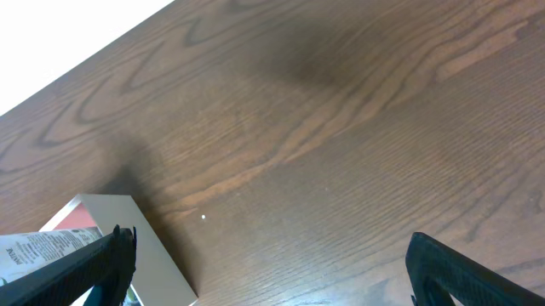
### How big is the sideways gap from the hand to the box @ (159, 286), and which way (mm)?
Laterally, the box @ (159, 286) lies away from the gripper tips by 137 millimetres left.

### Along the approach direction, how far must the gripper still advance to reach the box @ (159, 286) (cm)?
The along-axis distance from the fingertips to the box @ (159, 286) works out to 16.6 centimetres.

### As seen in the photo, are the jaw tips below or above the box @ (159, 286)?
The jaw tips appear above the box @ (159, 286) in the photo.

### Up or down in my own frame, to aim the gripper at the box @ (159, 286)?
For pointing at the box @ (159, 286), the required vertical shift in the tool frame is down.

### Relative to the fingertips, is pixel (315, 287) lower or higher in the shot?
Pixel (315, 287) is lower in the shot.

